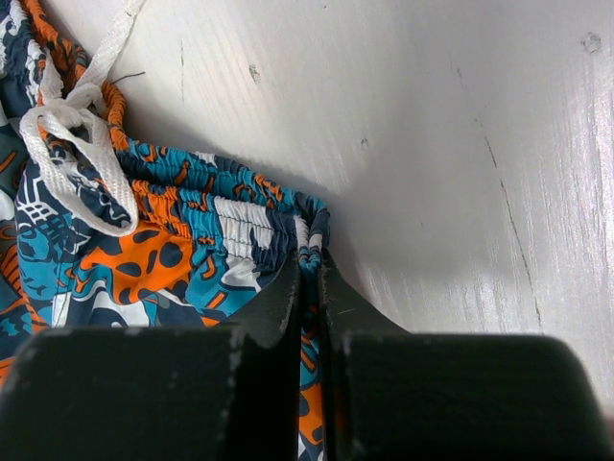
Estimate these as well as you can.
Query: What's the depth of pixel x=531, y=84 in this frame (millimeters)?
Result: 109
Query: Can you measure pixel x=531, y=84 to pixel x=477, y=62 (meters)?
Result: 0.017
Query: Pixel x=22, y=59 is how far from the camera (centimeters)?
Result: 17.2
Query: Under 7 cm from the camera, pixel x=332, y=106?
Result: No.
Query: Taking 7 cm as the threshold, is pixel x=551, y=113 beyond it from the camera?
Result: Yes.
